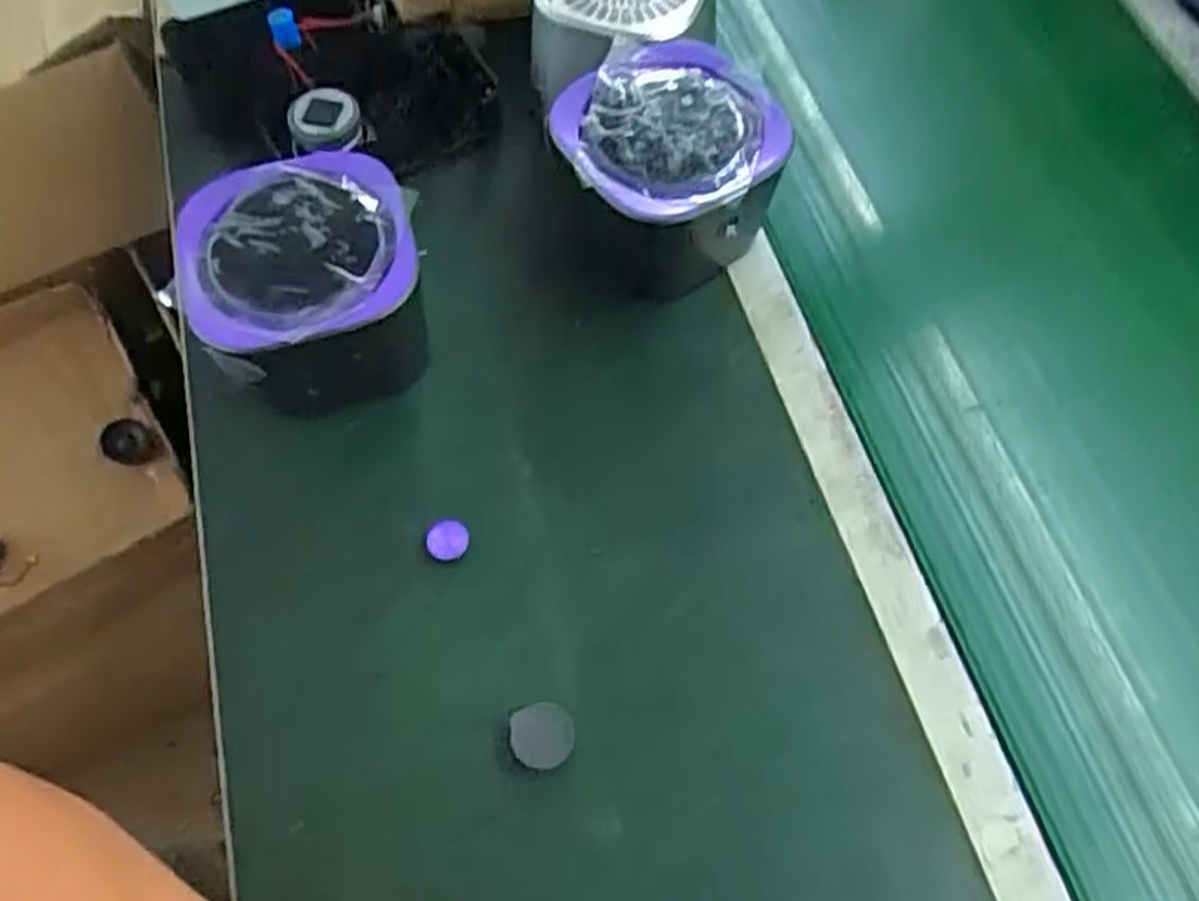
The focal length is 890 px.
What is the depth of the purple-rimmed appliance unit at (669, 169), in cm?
64.0
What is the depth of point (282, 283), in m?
0.54
